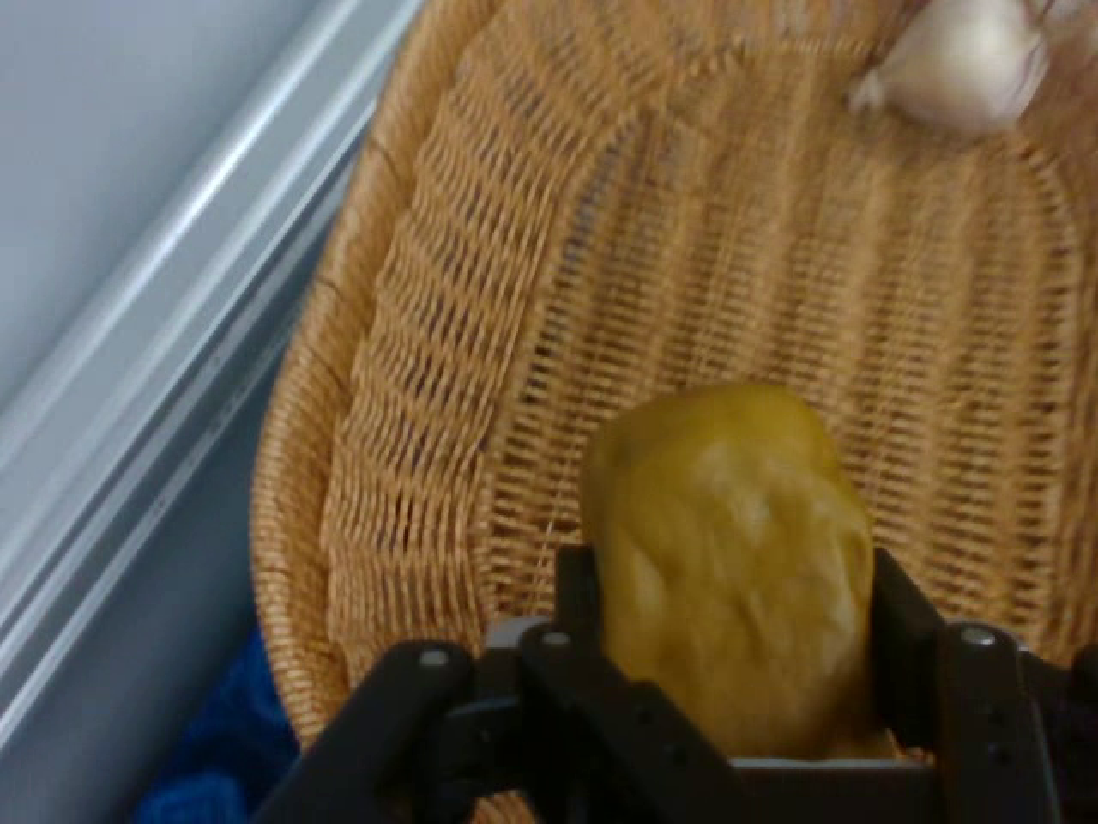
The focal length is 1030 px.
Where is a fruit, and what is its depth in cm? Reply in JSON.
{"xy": [729, 550], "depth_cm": 15.5}
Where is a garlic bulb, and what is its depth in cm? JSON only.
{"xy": [959, 67], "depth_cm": 32.9}
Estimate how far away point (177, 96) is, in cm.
44.8
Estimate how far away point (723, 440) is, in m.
0.162
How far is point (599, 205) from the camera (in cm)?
35.9
